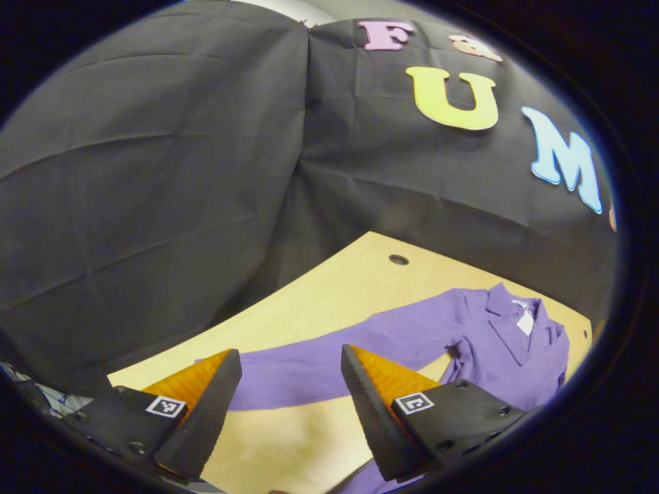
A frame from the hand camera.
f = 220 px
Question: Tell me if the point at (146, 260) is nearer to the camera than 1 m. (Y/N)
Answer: Y

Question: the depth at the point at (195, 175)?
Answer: about 622 mm

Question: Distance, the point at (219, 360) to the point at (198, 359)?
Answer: about 174 mm

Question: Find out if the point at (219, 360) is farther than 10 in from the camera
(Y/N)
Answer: N

